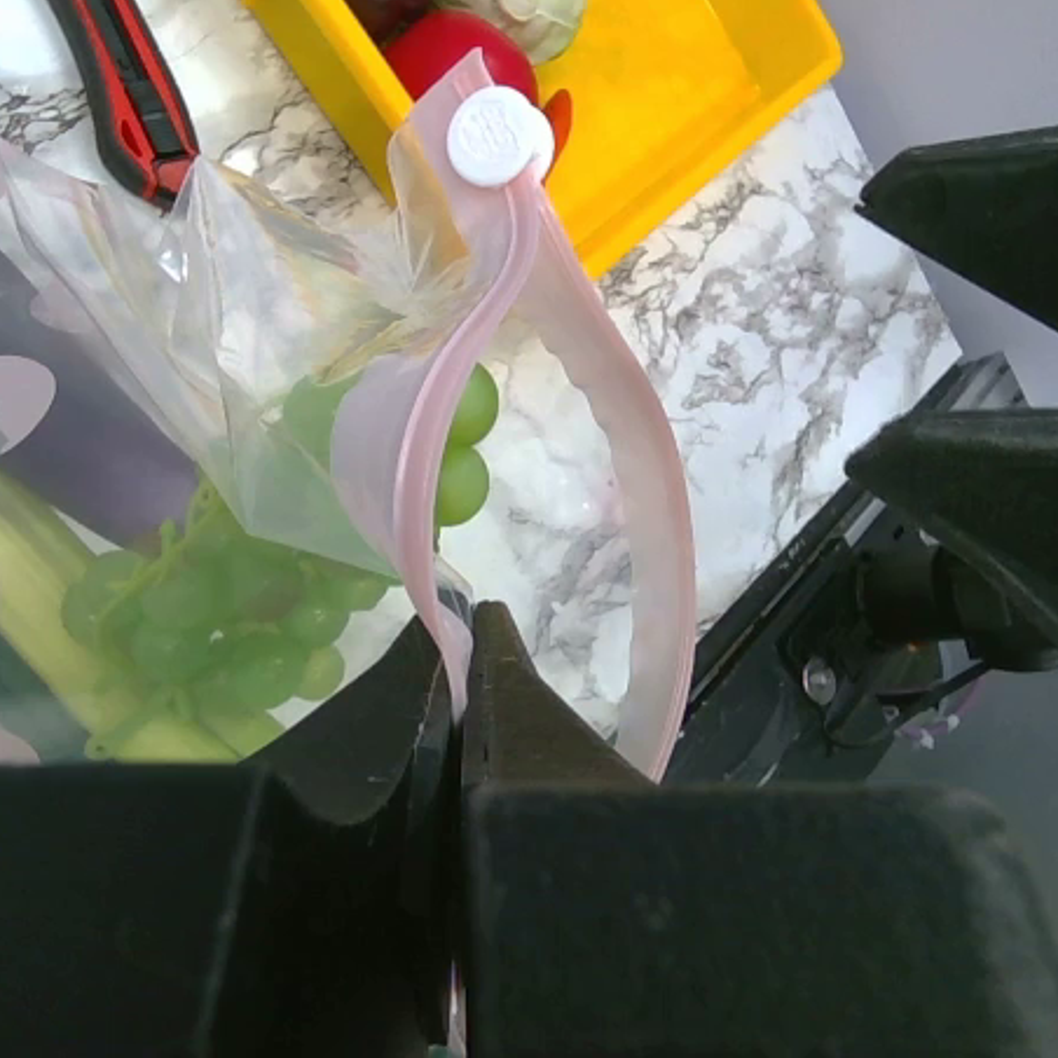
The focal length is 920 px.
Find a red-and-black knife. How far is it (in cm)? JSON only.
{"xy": [148, 139], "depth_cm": 37.8}
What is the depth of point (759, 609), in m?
0.56
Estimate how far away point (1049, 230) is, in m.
0.17
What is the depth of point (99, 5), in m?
0.38
